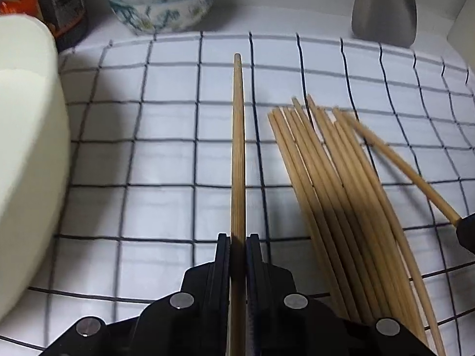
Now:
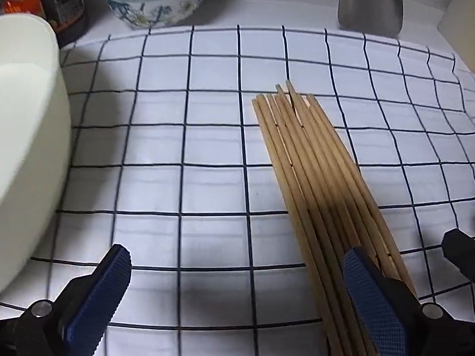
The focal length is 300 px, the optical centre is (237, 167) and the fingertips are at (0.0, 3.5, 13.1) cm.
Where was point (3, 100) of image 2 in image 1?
out of view
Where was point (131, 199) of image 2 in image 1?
[137, 224]
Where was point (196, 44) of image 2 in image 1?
[206, 51]
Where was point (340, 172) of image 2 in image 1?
[364, 192]
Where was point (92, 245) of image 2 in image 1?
[95, 274]
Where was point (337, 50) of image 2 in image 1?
[353, 61]
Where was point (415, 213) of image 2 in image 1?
[437, 233]
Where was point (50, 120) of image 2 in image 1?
[47, 132]
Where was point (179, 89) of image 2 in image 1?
[188, 101]
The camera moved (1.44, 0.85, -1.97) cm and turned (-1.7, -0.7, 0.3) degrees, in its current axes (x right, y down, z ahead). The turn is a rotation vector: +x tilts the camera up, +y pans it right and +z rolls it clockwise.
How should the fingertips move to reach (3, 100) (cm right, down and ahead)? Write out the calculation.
In image 1: out of view, so can't triangulate
Depth: about 21.6 cm
Right of the camera: about -22.3 cm
Down from the camera: about -6.4 cm
From the fingertips = (right, down, depth) - fingertips = (-22.3, -6.4, 21.6) - (0.0, 3.5, 13.1) = (-22.3, -9.9, 8.5) cm
Would closing now pinch that exact spot? no
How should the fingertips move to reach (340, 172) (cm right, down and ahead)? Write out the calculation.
In image 1: (364, 192)
Lens distortion: too large to triangulate
Depth: about 22.8 cm
Right of the camera: about 8.1 cm
Down from the camera: about 0.4 cm
From the fingertips = (right, down, depth) - fingertips = (8.1, 0.4, 22.8) - (0.0, 3.5, 13.1) = (8.1, -3.1, 9.7) cm
Would closing now pinch that exact spot? no
